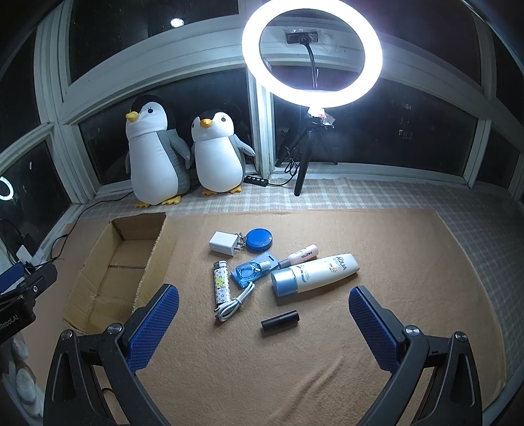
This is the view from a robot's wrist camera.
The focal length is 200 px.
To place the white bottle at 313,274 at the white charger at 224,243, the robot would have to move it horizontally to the left in the image.
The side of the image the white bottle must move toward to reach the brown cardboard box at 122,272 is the left.
